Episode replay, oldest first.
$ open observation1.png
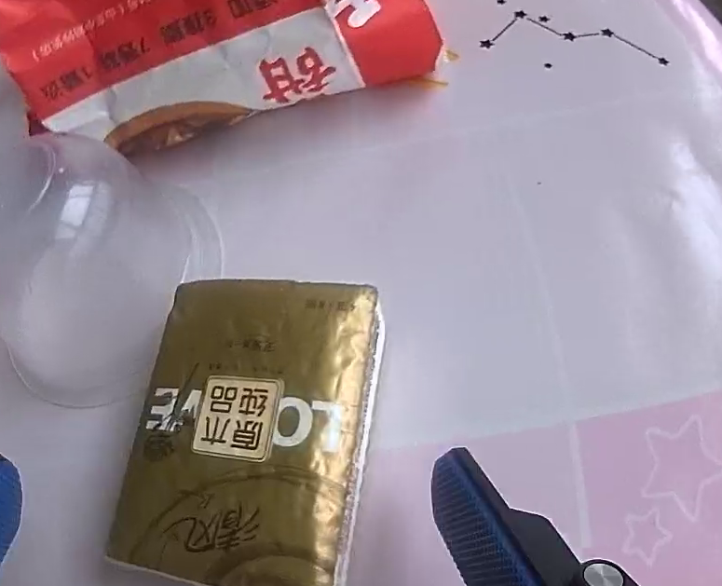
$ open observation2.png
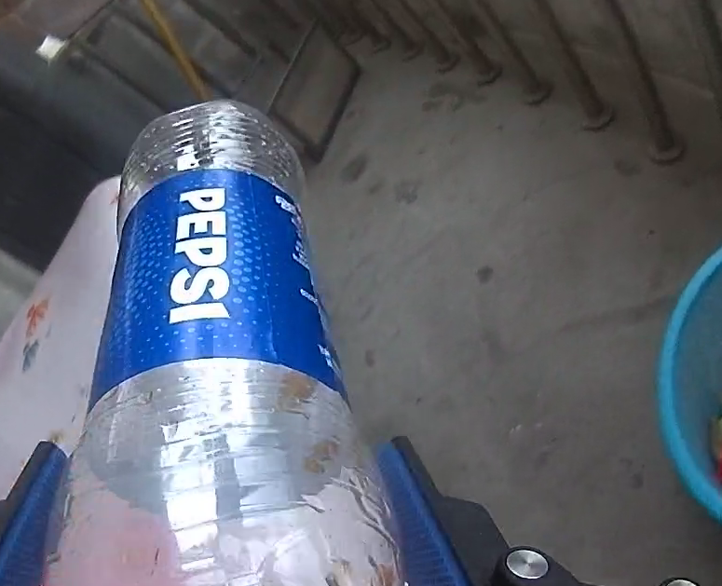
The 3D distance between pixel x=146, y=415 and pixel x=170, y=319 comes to 2.4 centimeters.
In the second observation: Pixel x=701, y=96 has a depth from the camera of 71.9 centimeters.
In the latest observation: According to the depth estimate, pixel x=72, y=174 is 102.9 centimeters from the camera.
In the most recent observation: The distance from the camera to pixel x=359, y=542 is 9.0 centimeters.
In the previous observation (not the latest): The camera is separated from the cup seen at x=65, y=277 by 13.5 centimeters.
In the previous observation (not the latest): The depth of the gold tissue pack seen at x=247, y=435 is 11.9 centimeters.
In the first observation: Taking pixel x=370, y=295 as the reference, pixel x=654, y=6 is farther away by 7.5 centimeters.
